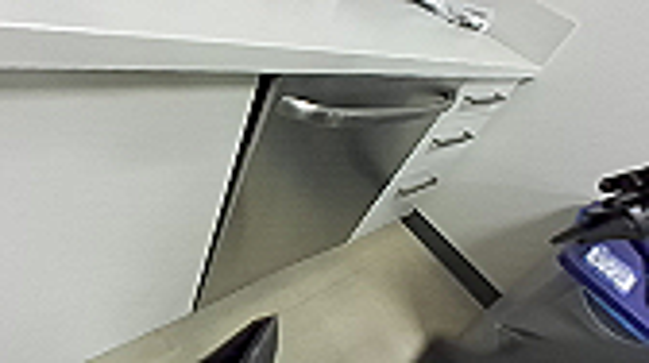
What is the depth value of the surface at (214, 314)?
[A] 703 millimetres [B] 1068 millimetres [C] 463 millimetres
[B] 1068 millimetres
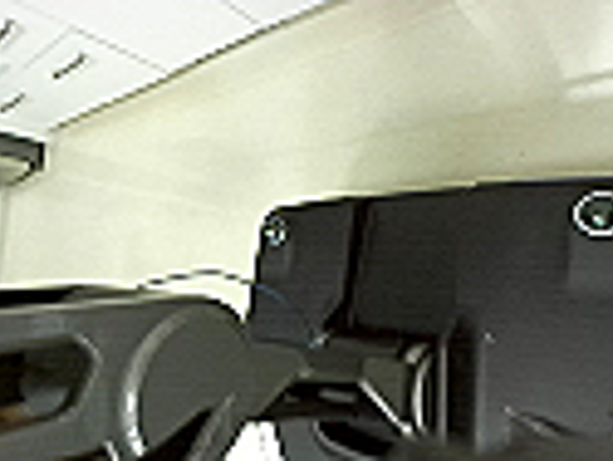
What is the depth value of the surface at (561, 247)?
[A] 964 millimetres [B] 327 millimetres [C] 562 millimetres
[C] 562 millimetres
